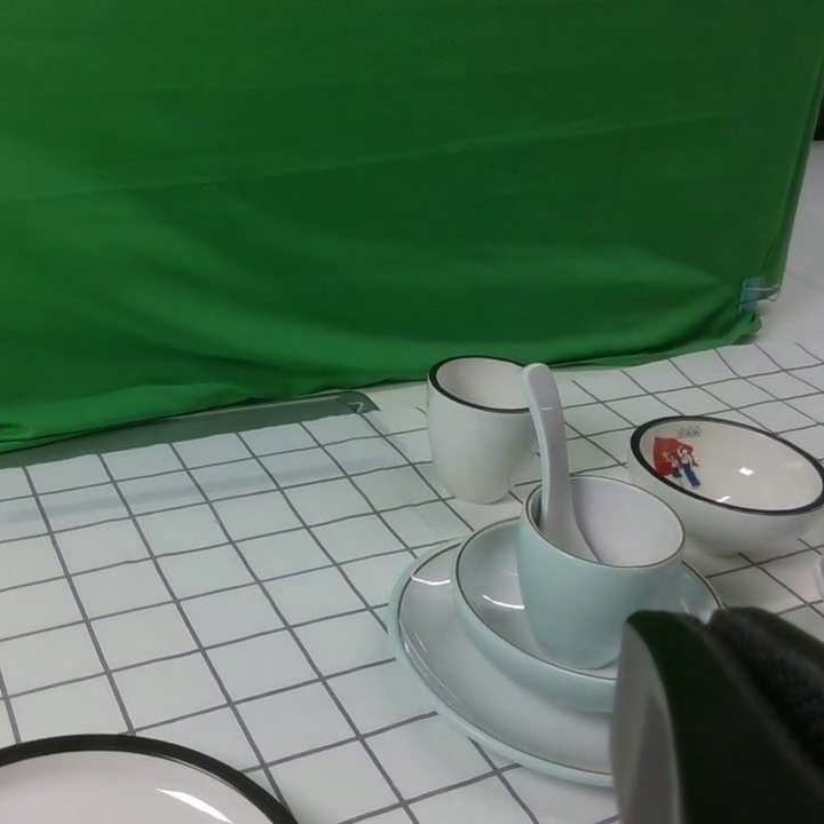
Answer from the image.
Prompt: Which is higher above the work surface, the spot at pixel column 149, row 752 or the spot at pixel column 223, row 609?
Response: The spot at pixel column 149, row 752

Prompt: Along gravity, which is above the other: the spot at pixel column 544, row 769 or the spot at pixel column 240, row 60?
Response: The spot at pixel column 240, row 60

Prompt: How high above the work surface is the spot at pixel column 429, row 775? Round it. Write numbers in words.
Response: Zero centimetres

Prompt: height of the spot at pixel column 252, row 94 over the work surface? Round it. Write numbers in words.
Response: Twenty-one centimetres

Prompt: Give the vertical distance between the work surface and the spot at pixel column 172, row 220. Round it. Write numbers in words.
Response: Thirteen centimetres

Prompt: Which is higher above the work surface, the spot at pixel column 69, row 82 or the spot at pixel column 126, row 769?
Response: The spot at pixel column 69, row 82

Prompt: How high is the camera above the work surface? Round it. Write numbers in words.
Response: Thirty-five centimetres

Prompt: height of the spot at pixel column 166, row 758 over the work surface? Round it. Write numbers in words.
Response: Two centimetres

